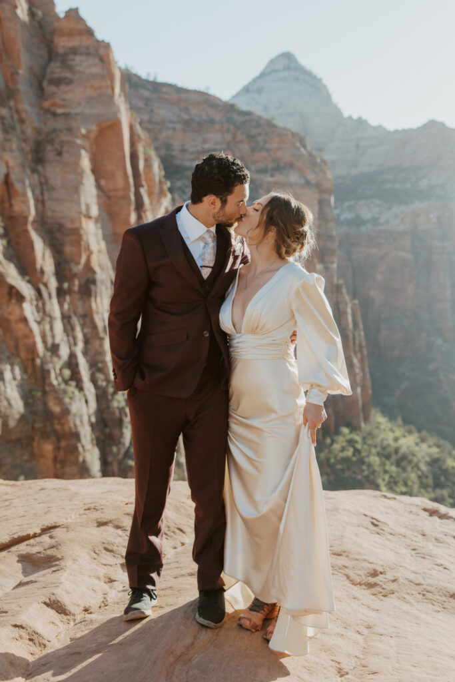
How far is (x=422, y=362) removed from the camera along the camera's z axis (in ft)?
179

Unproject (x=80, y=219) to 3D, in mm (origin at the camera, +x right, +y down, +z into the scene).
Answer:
(-4080, -3369, 15688)

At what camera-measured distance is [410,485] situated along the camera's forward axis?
97.1 ft

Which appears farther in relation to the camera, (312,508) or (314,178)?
(314,178)

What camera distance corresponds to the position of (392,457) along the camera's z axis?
33.2 m

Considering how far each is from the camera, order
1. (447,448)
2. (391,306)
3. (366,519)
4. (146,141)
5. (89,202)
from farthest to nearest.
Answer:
(391,306) → (447,448) → (146,141) → (89,202) → (366,519)

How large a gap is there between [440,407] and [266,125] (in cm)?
2682

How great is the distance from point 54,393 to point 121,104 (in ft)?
31.6

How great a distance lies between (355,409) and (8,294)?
1074 inches

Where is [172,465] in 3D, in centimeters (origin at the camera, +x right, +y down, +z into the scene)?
(-28, 65, 294)

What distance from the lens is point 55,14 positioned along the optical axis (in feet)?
55.5

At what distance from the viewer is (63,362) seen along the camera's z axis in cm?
1448

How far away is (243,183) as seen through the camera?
2773 mm

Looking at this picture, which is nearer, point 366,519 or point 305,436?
point 305,436

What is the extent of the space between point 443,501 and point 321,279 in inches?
1165

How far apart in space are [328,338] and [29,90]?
15457 millimetres

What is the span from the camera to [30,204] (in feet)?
45.8

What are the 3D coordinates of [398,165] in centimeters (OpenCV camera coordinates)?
(2395, -2465, 7950)

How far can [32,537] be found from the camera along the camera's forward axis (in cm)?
368

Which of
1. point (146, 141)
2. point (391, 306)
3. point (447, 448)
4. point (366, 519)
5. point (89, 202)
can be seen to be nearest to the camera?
point (366, 519)

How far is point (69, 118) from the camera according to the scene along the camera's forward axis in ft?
52.2

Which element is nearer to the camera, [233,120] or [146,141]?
[146,141]

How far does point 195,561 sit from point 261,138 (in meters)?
39.9
